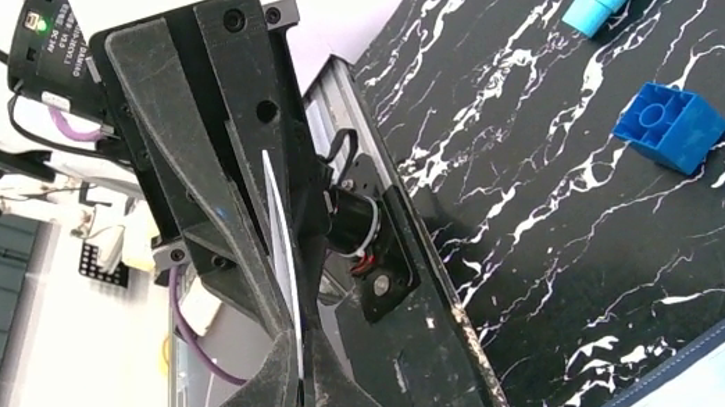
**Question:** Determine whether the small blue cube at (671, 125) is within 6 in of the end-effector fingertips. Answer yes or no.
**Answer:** no

